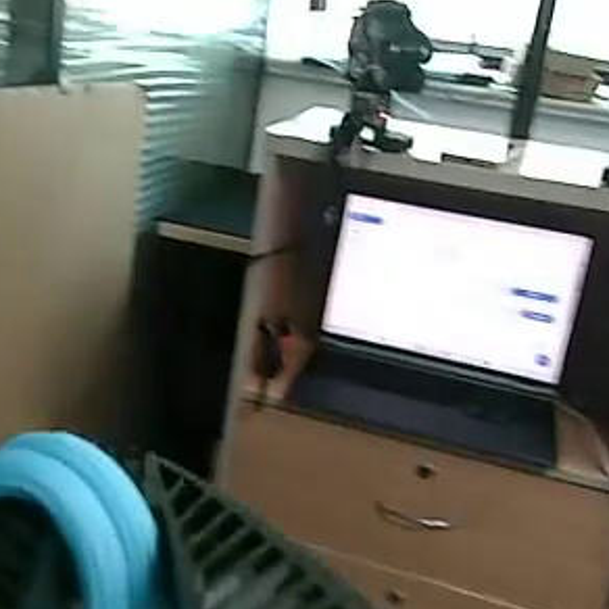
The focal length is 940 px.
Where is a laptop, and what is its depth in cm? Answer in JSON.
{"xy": [449, 313], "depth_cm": 159.1}
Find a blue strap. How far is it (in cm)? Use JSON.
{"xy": [115, 595], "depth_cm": 11.7}
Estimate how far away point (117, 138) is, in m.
1.614
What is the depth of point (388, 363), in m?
1.653
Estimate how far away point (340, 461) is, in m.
1.432
